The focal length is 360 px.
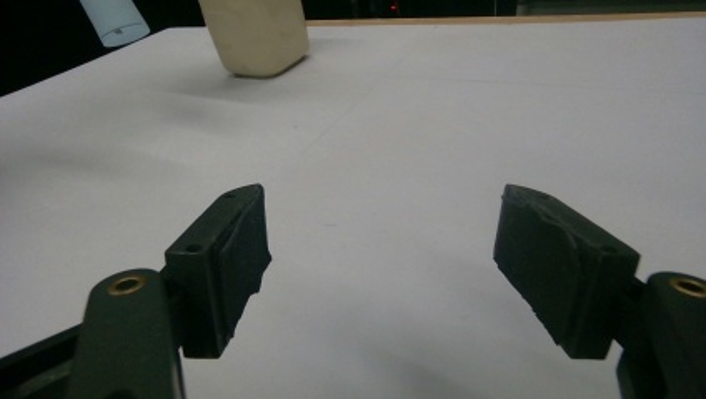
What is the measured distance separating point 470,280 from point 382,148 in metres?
0.114

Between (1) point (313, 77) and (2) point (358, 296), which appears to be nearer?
(2) point (358, 296)

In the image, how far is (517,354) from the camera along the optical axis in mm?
127

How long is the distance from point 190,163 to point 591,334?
0.856ft

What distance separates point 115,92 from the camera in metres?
0.420

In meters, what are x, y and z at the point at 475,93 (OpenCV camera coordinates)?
(0.094, -0.081, 0.277)

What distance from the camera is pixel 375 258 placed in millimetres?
170

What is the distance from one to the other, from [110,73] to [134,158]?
27.9 centimetres

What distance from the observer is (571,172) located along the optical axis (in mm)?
193

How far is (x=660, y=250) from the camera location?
0.490 ft

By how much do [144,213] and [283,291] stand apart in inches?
4.84

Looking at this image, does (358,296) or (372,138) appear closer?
(358,296)

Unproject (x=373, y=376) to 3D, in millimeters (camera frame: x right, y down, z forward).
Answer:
(8, 64, 129)

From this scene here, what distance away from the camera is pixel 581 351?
7.3 cm

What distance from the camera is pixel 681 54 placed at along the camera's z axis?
10.61 inches

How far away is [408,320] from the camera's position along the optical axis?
14.4 cm

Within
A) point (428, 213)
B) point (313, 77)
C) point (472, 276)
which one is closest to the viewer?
point (472, 276)

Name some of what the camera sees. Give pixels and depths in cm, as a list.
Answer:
- box [253, 32]: 33.9 cm
